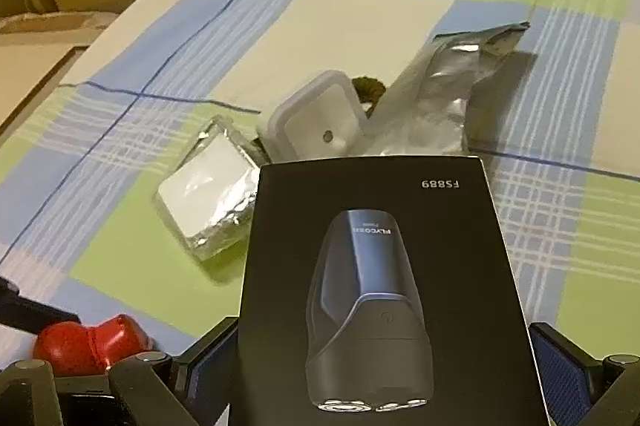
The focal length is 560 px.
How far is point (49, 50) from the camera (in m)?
1.078
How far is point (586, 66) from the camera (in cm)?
39.1
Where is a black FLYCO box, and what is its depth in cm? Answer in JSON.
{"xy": [386, 352], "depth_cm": 12.3}
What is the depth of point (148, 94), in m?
0.438
